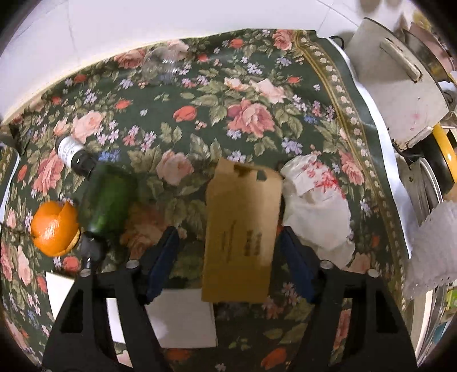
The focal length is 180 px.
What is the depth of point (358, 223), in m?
0.16
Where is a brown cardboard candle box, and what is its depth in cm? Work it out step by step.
Position in the image: (243, 195)
Edges: (206, 229), (275, 237)
Size in the image = sqrt((275 - 206)^2 + (237 - 229)^2) = 69 px
Actual size ≈ 3.8 cm
Distance from the camera = focal length * actual size / size in the image = 180 * 3.8 / 69 = 9.9 cm
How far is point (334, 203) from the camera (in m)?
0.12
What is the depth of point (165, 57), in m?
0.17
